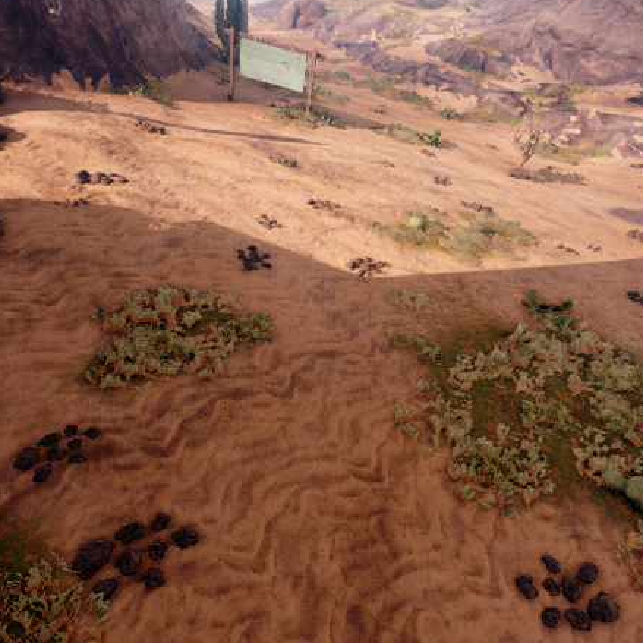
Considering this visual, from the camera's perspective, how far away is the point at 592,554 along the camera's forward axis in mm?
4184

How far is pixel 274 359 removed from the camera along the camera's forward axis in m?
5.80

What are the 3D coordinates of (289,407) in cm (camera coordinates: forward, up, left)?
(518, -95, 32)

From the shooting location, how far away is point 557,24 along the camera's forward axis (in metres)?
29.1

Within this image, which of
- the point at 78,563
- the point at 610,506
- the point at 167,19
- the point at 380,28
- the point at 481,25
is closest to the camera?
the point at 78,563

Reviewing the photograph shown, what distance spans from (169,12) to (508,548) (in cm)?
2262

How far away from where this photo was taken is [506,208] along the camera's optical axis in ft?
41.1

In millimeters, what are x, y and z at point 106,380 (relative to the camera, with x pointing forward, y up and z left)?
(4997, -600, 2139)

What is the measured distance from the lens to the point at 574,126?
22.3 metres

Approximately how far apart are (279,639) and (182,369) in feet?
9.54

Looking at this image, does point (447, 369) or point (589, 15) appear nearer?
point (447, 369)

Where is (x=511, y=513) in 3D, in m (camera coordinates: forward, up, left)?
(4.40, -1.89, -1.89)

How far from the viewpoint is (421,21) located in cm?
3867

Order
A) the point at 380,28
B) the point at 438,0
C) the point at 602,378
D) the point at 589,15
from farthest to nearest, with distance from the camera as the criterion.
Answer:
1. the point at 438,0
2. the point at 380,28
3. the point at 589,15
4. the point at 602,378

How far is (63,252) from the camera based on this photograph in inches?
278

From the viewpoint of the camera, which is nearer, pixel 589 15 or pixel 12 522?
pixel 12 522

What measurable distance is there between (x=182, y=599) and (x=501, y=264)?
8.25 m

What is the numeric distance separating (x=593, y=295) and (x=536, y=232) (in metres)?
3.06

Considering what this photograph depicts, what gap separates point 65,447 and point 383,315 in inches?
171

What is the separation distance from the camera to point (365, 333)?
6.59 m

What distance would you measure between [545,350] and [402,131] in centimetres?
1385

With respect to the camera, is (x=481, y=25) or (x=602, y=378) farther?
(x=481, y=25)

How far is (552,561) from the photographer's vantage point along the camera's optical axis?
13.1 feet
